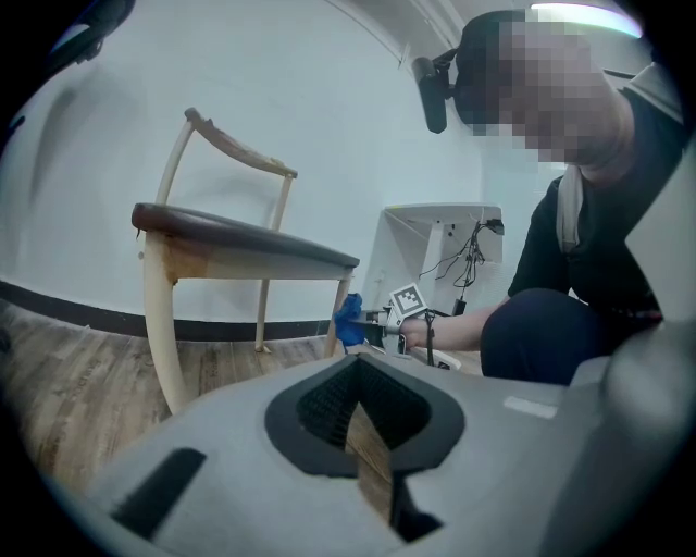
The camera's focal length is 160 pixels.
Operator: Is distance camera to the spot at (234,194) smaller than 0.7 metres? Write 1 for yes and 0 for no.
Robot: 1
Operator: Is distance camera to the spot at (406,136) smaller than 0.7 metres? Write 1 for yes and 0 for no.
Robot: 0
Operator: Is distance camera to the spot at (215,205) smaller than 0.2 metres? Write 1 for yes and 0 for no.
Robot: 0
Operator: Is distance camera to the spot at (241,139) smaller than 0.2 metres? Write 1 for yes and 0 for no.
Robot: 0
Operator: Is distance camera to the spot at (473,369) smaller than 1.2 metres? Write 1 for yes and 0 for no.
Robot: 1
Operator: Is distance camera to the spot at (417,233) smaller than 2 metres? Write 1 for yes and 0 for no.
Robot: 1
